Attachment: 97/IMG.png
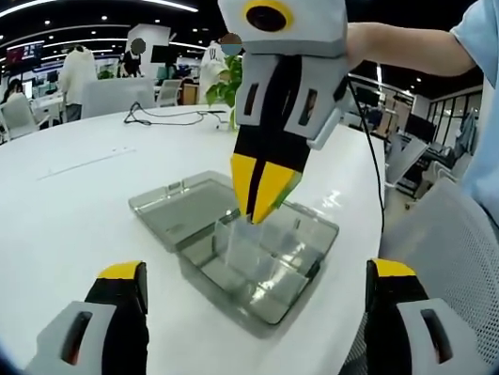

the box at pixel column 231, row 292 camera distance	18 centimetres
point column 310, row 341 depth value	14 centimetres
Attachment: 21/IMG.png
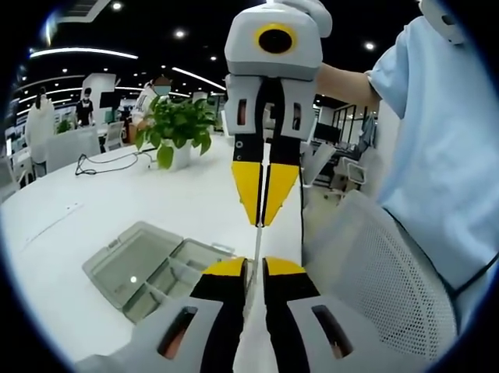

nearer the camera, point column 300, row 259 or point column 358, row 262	point column 358, row 262
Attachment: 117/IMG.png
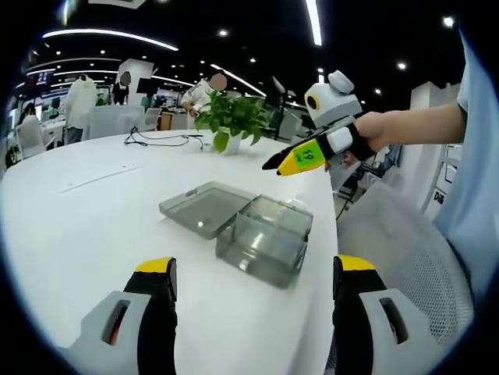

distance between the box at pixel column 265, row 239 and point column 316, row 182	51 centimetres
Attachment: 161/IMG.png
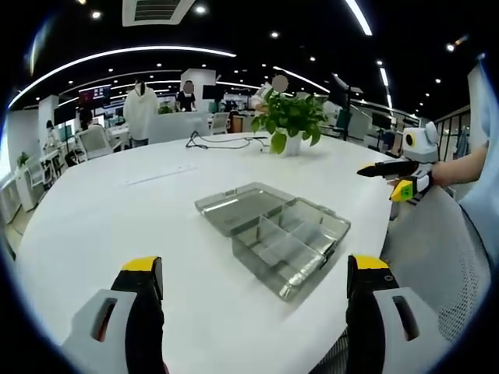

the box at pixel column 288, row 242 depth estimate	21 centimetres
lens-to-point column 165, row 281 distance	17 centimetres
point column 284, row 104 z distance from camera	66 centimetres
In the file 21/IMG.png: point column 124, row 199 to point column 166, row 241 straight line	25 centimetres
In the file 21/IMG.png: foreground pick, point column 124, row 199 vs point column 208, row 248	point column 208, row 248
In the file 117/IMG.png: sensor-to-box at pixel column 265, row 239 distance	28 centimetres
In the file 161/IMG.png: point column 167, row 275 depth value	18 centimetres
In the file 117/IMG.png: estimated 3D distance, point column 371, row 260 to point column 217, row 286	28 centimetres
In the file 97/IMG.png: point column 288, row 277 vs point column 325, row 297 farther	point column 325, row 297
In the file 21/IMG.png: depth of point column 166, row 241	24 centimetres
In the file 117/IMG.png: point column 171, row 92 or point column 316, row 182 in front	point column 316, row 182
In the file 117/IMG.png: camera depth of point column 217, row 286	17 centimetres
